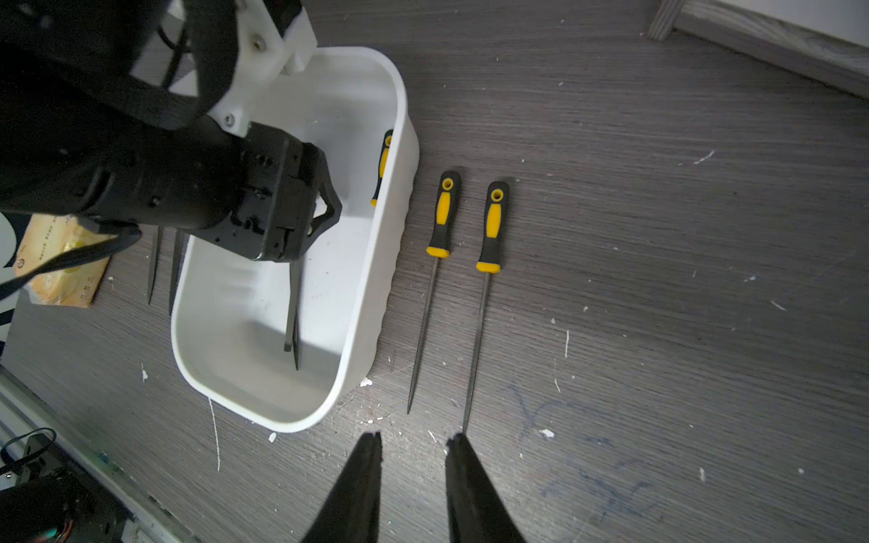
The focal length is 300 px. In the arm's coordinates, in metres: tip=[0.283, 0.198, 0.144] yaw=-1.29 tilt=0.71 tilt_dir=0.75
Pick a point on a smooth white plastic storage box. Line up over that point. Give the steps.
Smooth white plastic storage box: pixel (348, 98)
Going straight down, the gripper lands at: (487, 380)
Error right in the image ≈ -0.099 m
Error up in the image ≈ 0.205 m
Image right, in the arm's axes = (cos(yaw), sin(yaw)) = (cos(-1.29), sin(-1.29)) = (0.277, -0.961)
Image up, in the arm's axes = (-sin(yaw), cos(yaw)) = (0.961, 0.277)
Move = error right × image right + error up × image up = -0.099 × (0.277, -0.961) + 0.205 × (0.961, 0.277) = (0.170, 0.152) m
Target = tip + move = (0.283, 0.198) + (0.170, 0.152) = (0.453, 0.350) m
Length of the move = √(0.170² + 0.152²) = 0.228 m
Lined up before moving (within 0.02 m)? 0.228 ≥ 0.02, so no
